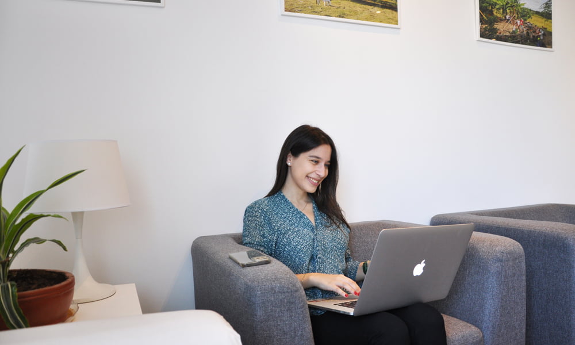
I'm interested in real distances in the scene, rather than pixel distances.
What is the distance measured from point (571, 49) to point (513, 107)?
76 centimetres

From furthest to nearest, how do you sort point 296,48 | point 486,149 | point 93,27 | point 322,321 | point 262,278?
point 486,149
point 296,48
point 93,27
point 322,321
point 262,278

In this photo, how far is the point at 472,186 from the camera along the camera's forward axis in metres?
2.79

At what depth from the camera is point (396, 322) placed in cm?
148

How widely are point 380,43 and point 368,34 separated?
0.30 ft

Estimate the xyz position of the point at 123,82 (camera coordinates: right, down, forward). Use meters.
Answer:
(-0.68, -0.38, 1.88)

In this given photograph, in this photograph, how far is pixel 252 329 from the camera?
4.23 ft

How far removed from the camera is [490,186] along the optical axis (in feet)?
9.39

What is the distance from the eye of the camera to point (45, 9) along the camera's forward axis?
176 cm

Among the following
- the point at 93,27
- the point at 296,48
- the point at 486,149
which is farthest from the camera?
the point at 486,149

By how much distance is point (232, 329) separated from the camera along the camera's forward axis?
718 millimetres

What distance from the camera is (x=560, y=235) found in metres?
1.95

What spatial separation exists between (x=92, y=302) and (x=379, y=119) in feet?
5.46

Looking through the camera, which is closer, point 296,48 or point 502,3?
point 296,48

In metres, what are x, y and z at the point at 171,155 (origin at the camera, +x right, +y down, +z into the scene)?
(-0.51, -0.07, 1.97)

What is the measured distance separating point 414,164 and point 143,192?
1.49 m

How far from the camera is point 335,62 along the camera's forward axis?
7.63ft

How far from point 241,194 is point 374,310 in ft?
2.86

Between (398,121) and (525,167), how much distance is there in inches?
44.3

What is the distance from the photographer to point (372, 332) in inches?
57.2

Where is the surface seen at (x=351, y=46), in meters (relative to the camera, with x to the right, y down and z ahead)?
(0.34, -0.66, 2.37)

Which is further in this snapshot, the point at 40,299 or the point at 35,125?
the point at 35,125

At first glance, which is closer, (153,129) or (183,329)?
(183,329)
